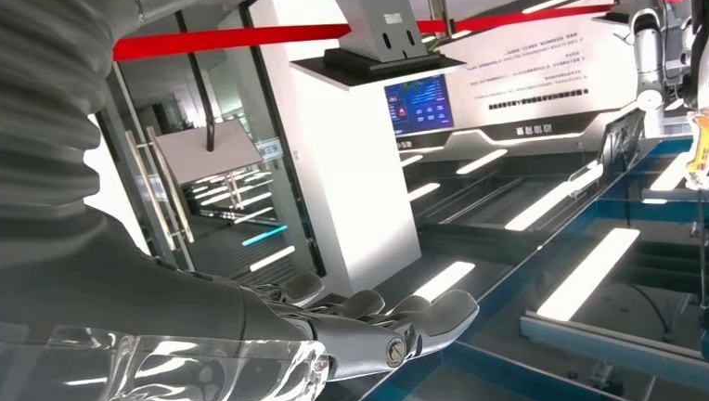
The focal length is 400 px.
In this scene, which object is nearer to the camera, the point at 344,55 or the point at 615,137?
the point at 344,55

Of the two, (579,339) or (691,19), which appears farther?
(579,339)

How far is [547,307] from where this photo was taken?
2.42 m

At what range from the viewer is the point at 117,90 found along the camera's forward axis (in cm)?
279.5

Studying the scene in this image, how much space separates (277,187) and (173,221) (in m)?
1.23

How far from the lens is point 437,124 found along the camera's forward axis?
6752mm

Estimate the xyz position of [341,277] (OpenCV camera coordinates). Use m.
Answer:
(-0.107, 0.682, 3.547)

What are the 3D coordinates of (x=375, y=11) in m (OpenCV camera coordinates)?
(0.062, -0.550, 1.165)

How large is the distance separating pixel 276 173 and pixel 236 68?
3.368 feet

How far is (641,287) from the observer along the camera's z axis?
286.5cm

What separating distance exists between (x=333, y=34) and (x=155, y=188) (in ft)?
6.20

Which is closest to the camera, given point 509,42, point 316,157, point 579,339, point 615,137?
point 579,339

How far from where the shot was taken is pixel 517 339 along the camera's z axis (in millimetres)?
2381

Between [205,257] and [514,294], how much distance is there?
2.44 meters

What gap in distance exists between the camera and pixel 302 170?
11.324 feet

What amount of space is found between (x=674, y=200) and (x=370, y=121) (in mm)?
2865

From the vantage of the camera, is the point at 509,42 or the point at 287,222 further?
the point at 509,42

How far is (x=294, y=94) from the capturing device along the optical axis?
313.9 cm

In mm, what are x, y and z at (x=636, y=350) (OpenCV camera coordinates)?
(1403, 747, 1895)

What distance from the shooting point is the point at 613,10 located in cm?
269.2

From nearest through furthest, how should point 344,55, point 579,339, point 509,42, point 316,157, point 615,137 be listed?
point 344,55 → point 579,339 → point 316,157 → point 615,137 → point 509,42

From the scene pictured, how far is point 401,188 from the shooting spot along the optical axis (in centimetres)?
376.5

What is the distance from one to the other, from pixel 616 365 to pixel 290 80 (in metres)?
2.83
